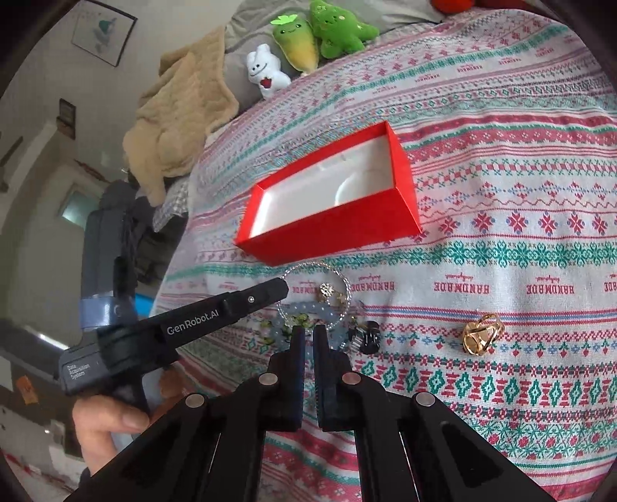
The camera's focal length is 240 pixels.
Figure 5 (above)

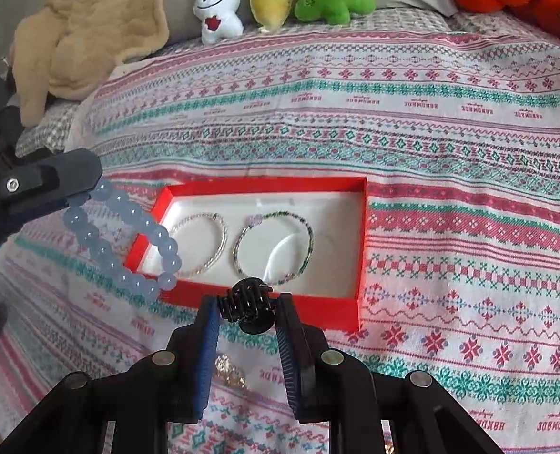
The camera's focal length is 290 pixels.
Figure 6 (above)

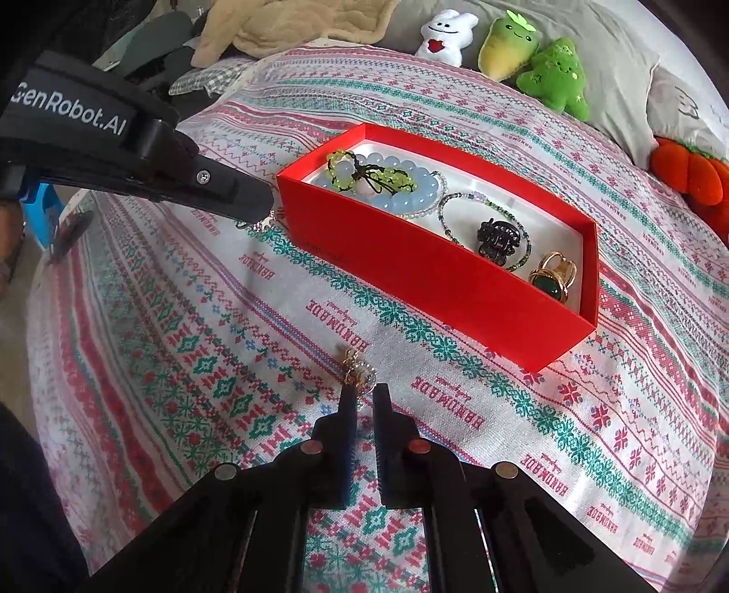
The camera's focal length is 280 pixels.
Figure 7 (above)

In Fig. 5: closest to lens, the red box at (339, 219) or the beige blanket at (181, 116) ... red box
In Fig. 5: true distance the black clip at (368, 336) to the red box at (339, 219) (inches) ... 3.5
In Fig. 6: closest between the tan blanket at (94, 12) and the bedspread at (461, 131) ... bedspread
